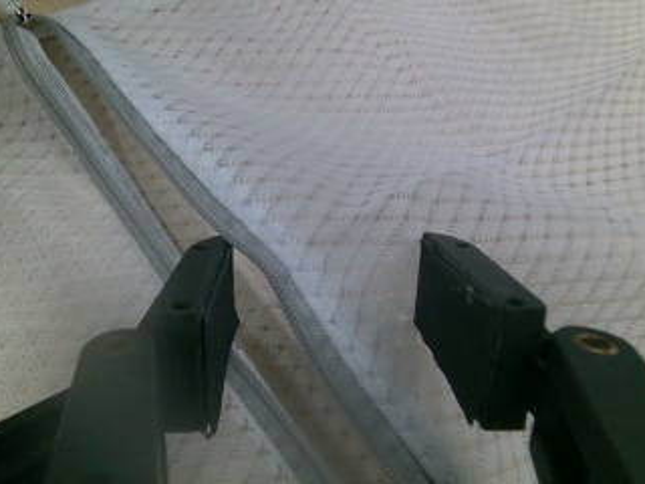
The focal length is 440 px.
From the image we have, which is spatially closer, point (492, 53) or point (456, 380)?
point (456, 380)

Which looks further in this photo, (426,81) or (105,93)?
(426,81)

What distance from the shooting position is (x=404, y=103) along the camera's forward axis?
0.17 meters

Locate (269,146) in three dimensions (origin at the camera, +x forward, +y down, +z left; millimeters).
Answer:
(135, -30, 17)

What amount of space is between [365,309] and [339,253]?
20 mm

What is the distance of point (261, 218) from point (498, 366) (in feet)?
0.19

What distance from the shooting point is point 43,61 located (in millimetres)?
144

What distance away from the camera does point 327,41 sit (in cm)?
17.8

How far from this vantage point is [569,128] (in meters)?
0.18

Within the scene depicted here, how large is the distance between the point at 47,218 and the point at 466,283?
119 millimetres

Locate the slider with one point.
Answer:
(21, 13)

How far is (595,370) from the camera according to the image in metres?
0.06

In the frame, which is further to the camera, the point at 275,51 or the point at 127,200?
the point at 275,51

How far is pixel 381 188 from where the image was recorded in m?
0.15

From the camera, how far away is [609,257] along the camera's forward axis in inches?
5.91

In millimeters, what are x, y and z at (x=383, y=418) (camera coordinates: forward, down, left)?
(91, 36, -12)

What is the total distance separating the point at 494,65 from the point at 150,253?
16.1cm

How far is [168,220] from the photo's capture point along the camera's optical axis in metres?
0.13
